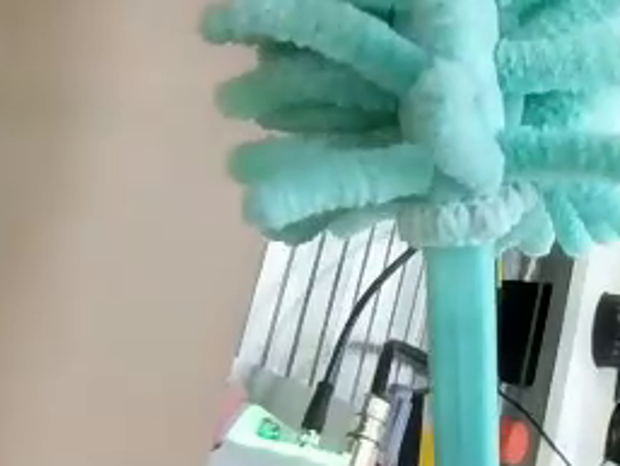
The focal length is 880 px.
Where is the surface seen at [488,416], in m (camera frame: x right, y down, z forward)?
(0.025, 0.026, 0.122)

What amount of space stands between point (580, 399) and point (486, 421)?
766 mm

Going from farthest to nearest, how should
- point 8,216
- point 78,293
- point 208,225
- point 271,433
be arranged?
point 271,433
point 208,225
point 78,293
point 8,216

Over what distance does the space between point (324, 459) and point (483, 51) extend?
42.5 centimetres

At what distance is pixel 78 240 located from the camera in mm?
277

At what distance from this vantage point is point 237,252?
342mm

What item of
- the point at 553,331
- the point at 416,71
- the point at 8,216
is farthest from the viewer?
the point at 553,331

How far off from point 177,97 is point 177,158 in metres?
0.02

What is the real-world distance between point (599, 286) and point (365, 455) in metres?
0.40

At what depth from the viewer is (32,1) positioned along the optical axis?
0.26 metres

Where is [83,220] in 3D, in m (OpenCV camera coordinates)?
(-0.073, -0.005, 0.278)

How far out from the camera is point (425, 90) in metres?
0.11

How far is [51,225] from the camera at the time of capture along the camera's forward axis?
26.8 cm

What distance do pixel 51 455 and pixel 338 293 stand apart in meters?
0.39

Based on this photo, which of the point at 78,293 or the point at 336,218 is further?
the point at 78,293

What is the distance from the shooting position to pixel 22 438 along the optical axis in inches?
10.22

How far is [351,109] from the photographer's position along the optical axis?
11.8 centimetres

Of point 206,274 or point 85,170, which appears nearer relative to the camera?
point 85,170

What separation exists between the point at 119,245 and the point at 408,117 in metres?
0.20

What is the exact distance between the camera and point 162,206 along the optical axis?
1.009 feet

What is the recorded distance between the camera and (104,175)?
0.28 meters

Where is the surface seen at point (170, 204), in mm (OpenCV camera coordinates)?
(-50, -11, 310)

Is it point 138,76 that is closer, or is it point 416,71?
point 416,71
